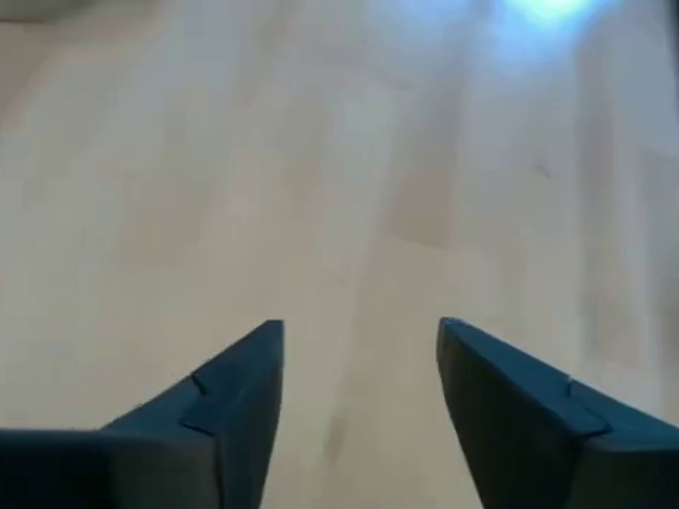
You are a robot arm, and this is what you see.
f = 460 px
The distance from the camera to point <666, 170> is 368 millimetres.
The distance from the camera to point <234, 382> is 70 millimetres.
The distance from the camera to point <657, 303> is 314 millimetres.
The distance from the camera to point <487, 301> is 286 millimetres.
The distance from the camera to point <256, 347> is 85 millimetres.
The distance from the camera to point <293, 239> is 275 millimetres.
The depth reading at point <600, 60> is 408 millimetres.
